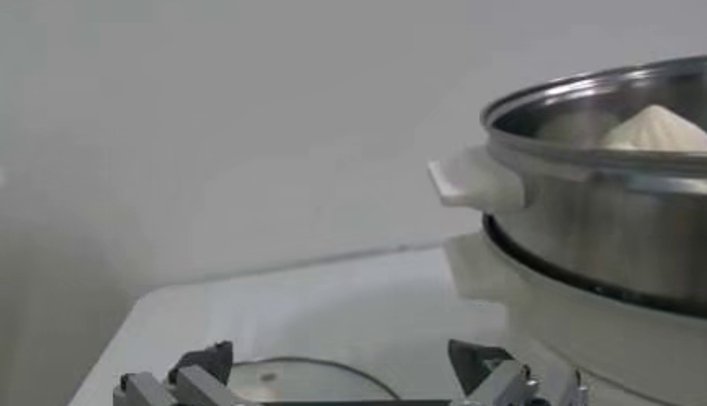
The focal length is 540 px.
what depth is the cover at column 262, row 385 at
(in meters) Tell me briefly. I'd say 0.465 metres.
What depth would a depth sensor at the camera report for the steamer at column 670, row 248? (in meters) Tell me briefly. Estimated at 0.239 metres.
Given 0.32 metres, is the surface at column 90, row 25 nearer the camera than that? No
